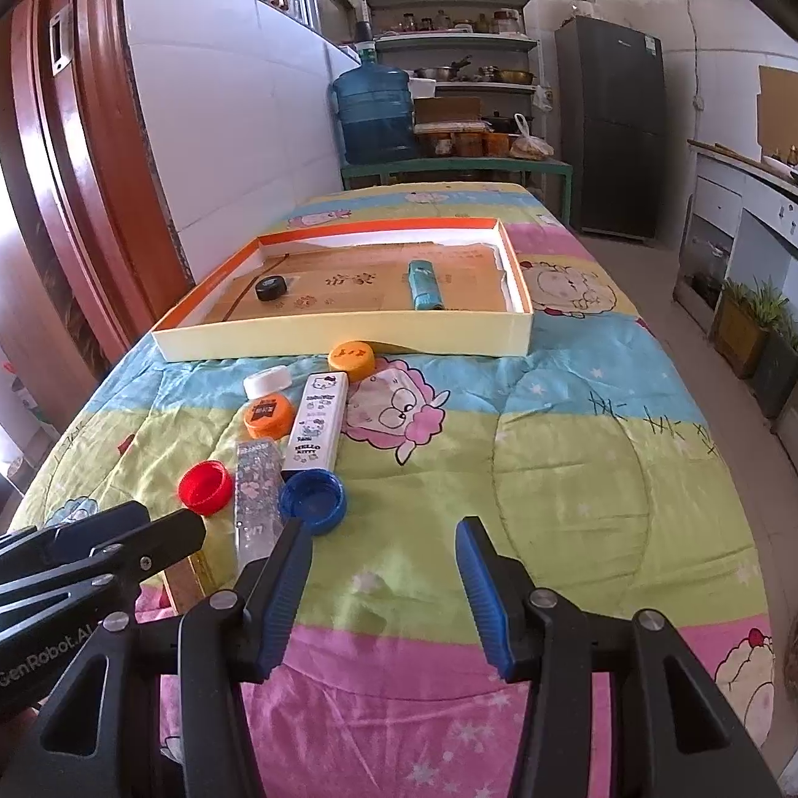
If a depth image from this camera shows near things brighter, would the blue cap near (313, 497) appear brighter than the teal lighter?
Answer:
Yes
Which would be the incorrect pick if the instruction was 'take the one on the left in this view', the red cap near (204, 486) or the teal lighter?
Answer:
The teal lighter
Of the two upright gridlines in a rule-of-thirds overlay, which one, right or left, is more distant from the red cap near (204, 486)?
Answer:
Right
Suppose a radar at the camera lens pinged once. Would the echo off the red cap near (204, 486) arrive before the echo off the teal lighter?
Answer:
Yes
